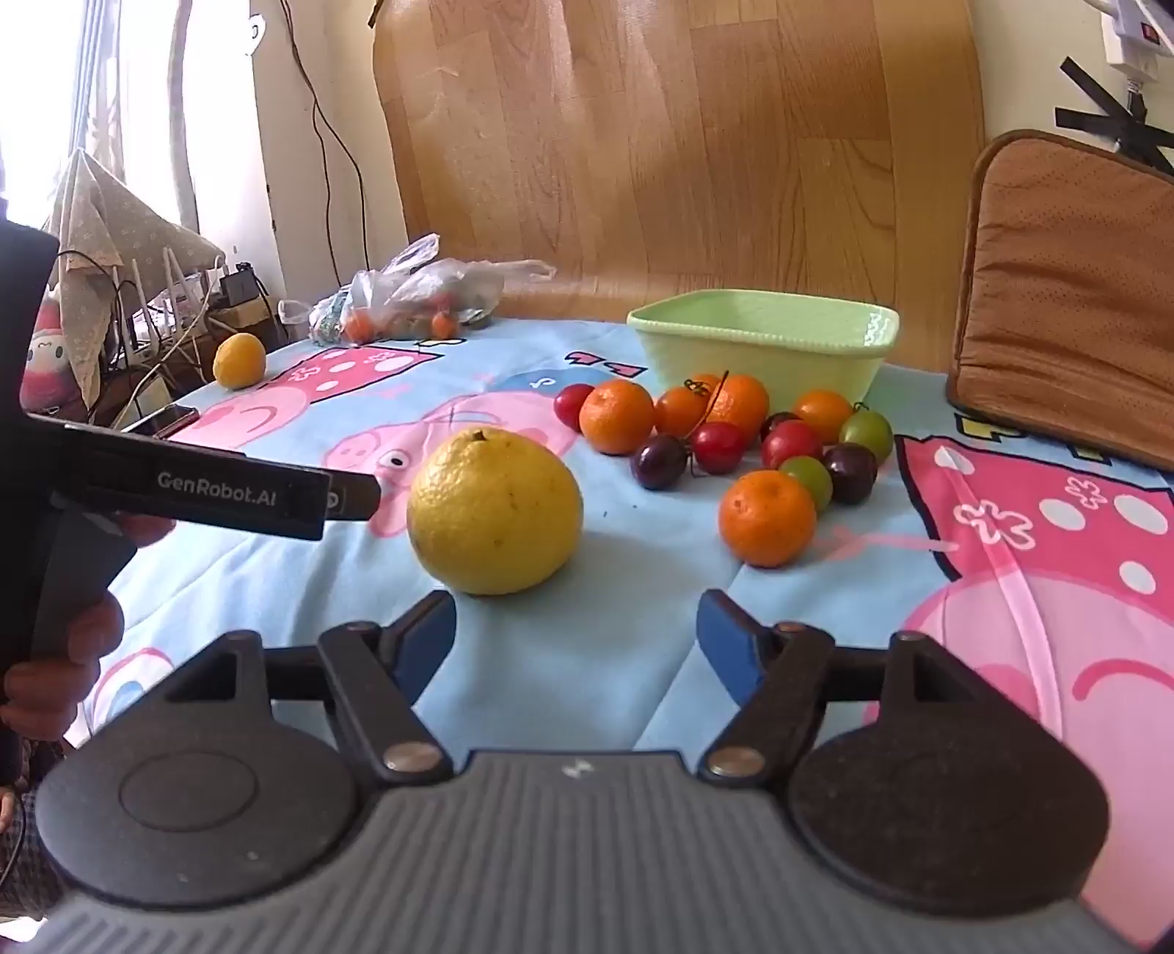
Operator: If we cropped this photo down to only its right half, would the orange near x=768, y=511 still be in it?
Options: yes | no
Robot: yes
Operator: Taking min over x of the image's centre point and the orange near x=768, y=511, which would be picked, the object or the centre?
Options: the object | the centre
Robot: the centre
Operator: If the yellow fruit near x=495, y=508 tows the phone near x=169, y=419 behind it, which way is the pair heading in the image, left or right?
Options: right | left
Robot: right
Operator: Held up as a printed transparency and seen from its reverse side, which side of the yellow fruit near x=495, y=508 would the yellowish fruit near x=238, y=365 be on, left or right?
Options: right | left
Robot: right
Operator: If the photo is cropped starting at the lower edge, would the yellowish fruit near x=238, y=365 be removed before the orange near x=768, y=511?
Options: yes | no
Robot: no
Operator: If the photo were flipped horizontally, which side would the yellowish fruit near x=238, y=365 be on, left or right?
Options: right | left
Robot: right
